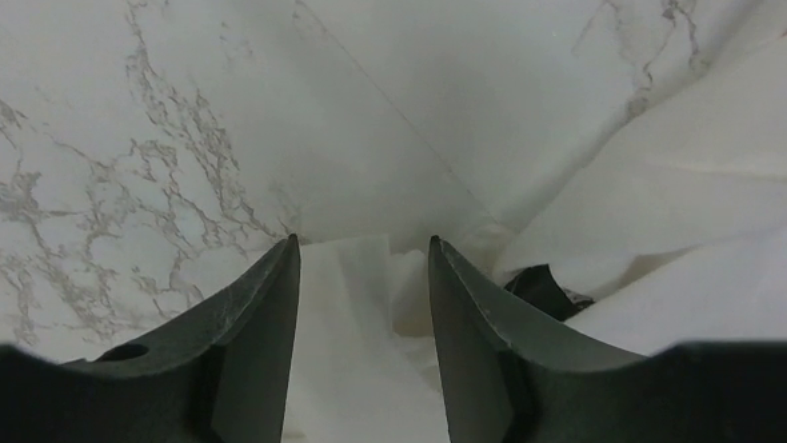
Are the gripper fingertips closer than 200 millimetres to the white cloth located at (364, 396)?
yep

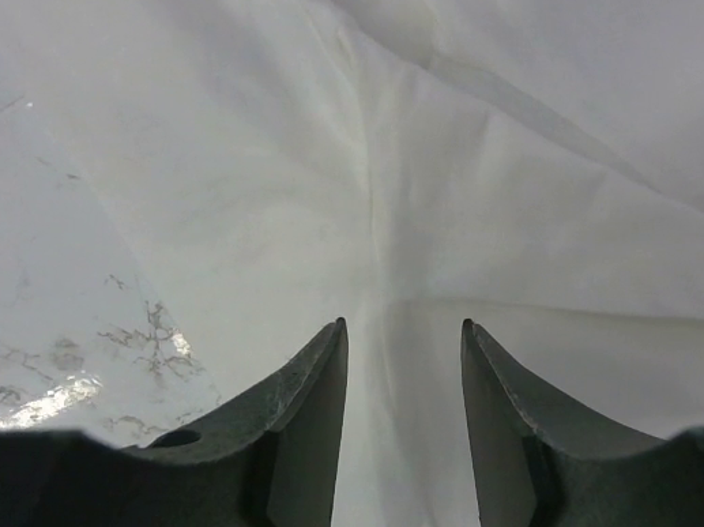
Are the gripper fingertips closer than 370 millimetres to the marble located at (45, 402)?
yep

